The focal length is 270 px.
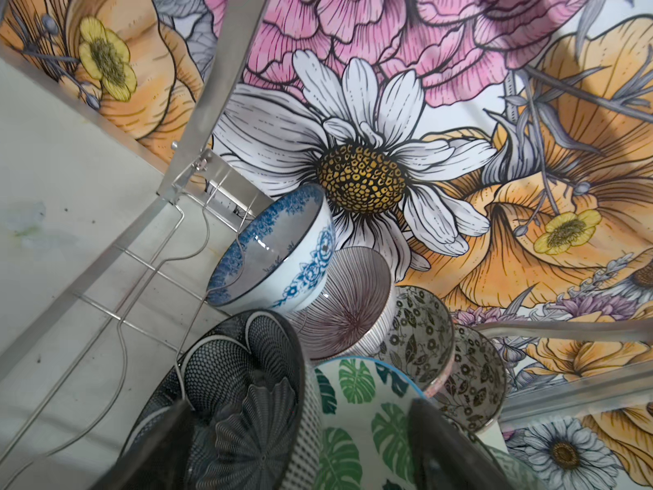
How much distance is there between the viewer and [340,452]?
18.8cm

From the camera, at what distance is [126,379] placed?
0.553ft

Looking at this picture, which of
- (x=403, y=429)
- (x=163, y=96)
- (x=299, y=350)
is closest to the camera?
(x=299, y=350)

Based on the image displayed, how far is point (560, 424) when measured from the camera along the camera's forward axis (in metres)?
0.544

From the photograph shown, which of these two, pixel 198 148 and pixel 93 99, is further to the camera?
pixel 93 99

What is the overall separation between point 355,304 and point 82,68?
0.368 meters

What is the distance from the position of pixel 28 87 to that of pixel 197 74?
15.1cm

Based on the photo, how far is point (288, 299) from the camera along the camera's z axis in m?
0.171

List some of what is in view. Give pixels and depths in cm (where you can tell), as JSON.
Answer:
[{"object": "striped bowl", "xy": [349, 305], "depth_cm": 28.3}, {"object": "blue floral bowl", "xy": [280, 254]}, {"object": "green leaf bowl", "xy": [361, 407], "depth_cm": 19.6}, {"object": "dark patterned bowl", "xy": [238, 382], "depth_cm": 16.2}]

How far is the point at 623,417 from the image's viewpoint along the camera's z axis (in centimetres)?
49.8

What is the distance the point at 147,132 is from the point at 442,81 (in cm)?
32.0

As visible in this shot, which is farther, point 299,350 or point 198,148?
point 198,148

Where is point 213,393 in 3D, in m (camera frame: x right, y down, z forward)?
(-0.070, 0.086, 0.158)

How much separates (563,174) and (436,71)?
0.579ft

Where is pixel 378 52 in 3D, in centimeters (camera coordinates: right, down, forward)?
(4.5, -16.1, 26.1)

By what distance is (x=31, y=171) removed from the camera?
0.197 meters

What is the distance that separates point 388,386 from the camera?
0.175m

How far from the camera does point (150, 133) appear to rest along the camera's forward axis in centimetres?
31.0
